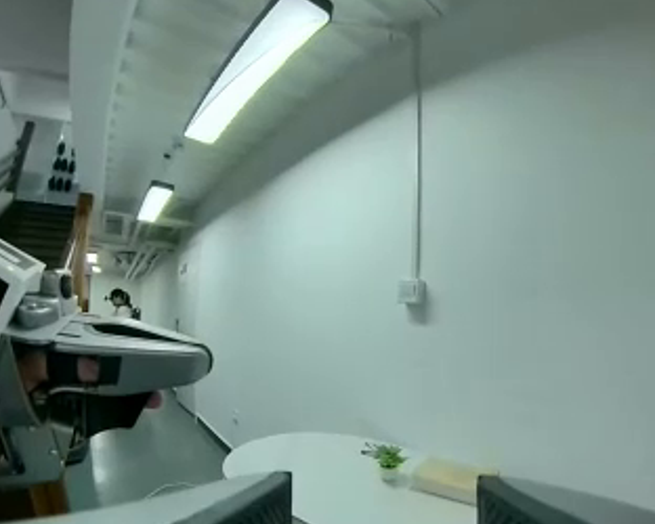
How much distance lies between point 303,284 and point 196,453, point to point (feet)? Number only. 6.0
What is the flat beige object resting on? The flat beige object is resting on the white table.
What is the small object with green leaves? It is a small plant in a pale pot.
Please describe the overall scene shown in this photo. The photo shows an indoor space with a long pale wall, bright ceiling lights and a corridor leading into the background. A white surface with a few items stands near the wall, and a grey and black device is visible on the left. A person with dark hair can be seen farther away.
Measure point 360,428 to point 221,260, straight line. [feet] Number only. 6.1
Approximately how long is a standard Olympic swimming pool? 50 metres
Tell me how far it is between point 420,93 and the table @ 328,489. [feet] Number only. 4.7
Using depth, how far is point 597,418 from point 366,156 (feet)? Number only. 4.3
